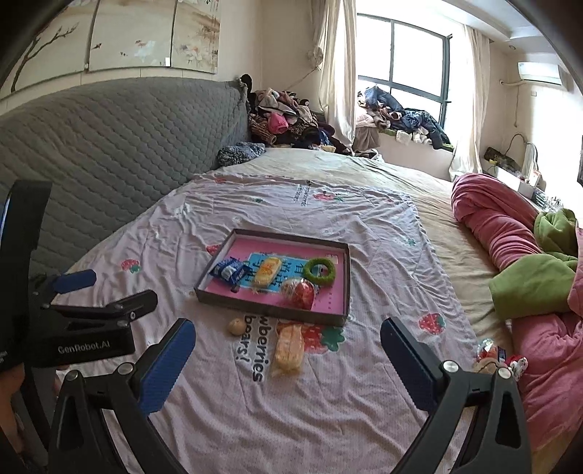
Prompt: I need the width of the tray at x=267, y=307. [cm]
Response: roughly 31.8 cm

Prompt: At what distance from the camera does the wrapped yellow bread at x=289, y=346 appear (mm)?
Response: roughly 331 mm

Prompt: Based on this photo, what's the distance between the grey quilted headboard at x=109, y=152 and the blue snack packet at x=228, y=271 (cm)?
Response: roughly 66.3 cm

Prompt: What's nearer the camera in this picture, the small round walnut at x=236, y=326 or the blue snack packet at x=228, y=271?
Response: the small round walnut

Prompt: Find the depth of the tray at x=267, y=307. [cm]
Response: roughly 40.1 cm

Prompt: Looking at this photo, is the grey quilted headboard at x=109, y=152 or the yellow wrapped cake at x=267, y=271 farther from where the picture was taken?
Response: the grey quilted headboard

